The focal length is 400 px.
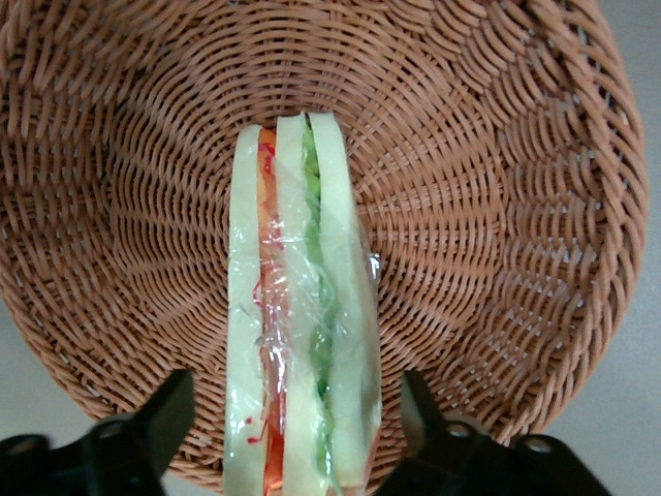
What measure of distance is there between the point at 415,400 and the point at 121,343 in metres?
0.185

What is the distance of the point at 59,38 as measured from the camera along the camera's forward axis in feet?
0.552

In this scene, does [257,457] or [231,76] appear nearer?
[257,457]

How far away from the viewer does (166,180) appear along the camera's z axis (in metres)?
0.213

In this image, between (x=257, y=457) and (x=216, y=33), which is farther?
(x=216, y=33)

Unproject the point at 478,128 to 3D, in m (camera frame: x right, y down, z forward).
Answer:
(0.067, -0.057, 0.184)

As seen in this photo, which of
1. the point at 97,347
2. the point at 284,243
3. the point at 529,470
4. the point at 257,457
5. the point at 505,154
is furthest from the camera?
the point at 97,347

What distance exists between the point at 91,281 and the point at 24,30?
0.125m

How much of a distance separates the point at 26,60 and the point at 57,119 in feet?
0.090

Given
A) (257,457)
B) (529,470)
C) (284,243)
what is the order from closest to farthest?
(529,470), (257,457), (284,243)

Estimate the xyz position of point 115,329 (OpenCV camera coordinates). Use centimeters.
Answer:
(-12.8, 4.4, 23.4)

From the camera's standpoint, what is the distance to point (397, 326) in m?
0.221

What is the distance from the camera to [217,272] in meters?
0.227

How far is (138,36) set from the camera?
0.184 meters

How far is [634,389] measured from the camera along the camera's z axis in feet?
0.732

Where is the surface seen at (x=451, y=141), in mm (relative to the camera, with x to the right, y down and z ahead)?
(56, -53, 188)

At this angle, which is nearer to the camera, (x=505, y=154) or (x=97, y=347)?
(x=505, y=154)

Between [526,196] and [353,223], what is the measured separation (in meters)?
0.085

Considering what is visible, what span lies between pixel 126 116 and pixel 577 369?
0.801 feet

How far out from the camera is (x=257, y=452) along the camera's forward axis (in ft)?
0.407

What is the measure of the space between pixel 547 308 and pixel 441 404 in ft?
0.256

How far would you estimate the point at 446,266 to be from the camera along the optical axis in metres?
0.208

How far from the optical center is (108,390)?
225 mm
